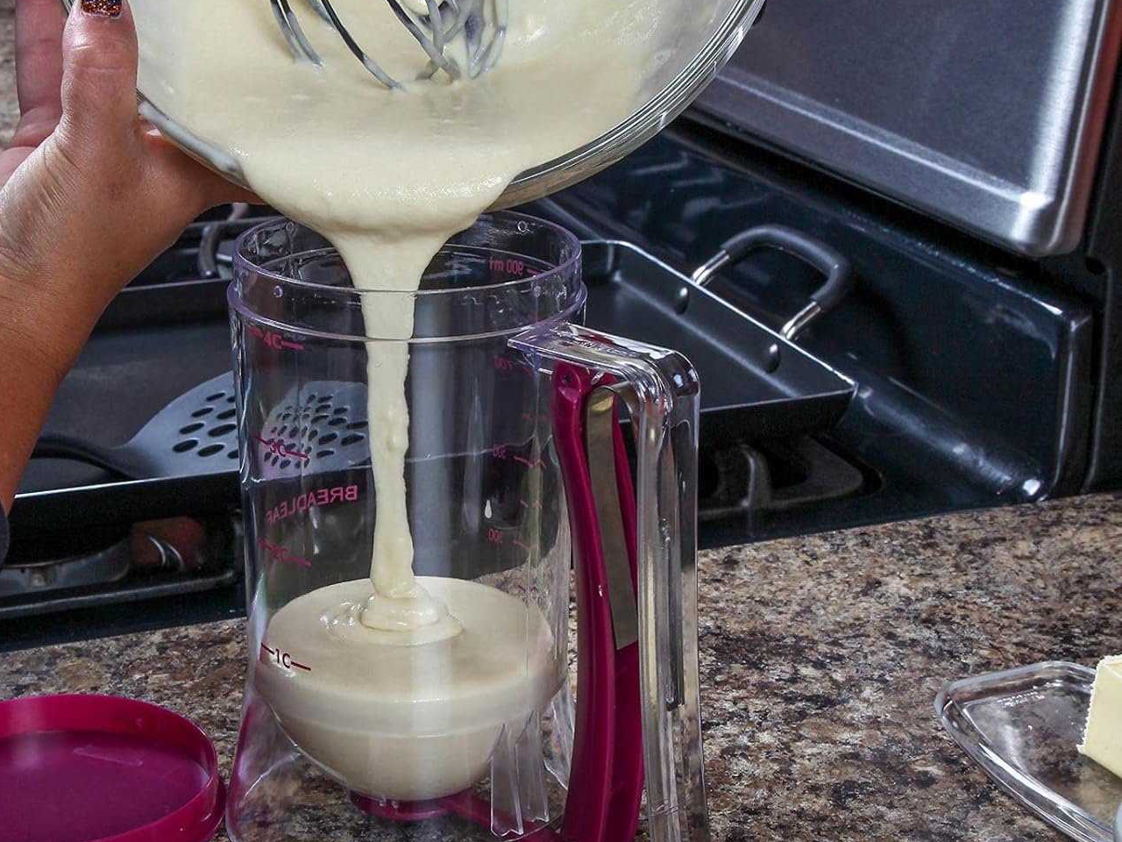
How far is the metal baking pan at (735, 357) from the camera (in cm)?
104.0
